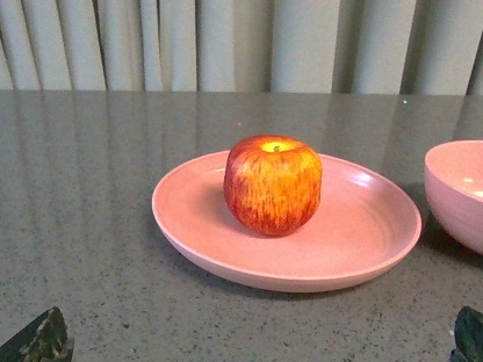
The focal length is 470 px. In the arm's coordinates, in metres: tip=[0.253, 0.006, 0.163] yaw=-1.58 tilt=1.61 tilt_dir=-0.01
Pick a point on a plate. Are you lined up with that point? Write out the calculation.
Plate: at (363, 245)
Going straight down, the gripper lands: below the picture
Offset right in the picture ≈ 0.103 m
Offset up in the picture ≈ 0.202 m
Picture right, in the arm's axes = (cos(yaw), sin(yaw)) = (cos(-1.58), sin(-1.58)) = (-0.009, -1.000)
Picture up, in the arm's axes = (-sin(yaw), cos(yaw)) = (1.000, -0.009)
Move = offset right × picture right + offset up × picture up = 0.103 × (-0.009, -1.000) + 0.202 × (1.000, -0.009) = (0.201, -0.105) m
Goal = tip + move = (0.253, 0.006) + (0.201, -0.105) = (0.454, -0.099) m
Length of the move = √(0.201² + (-0.105)²) = 0.227 m
Lined up (within 0.02 m)? 0.227 ≥ 0.02, so no
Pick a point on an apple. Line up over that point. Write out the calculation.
Apple: at (273, 183)
Going straight down, the gripper lands: below the picture
Offset right in the picture ≈ 0.034 m
Offset up in the picture ≈ 0.201 m
Picture right, in the arm's axes = (cos(yaw), sin(yaw)) = (cos(-1.58), sin(-1.58)) = (-0.009, -1.000)
Picture up, in the arm's axes = (-sin(yaw), cos(yaw)) = (1.000, -0.009)
Move = offset right × picture right + offset up × picture up = 0.034 × (-0.009, -1.000) + 0.201 × (1.000, -0.009) = (0.201, -0.036) m
Goal = tip + move = (0.253, 0.006) + (0.201, -0.036) = (0.454, -0.030) m
Length of the move = √(0.201² + (-0.036)²) = 0.204 m
Already lined up (within 0.02 m)? 0.204 ≥ 0.02, so no
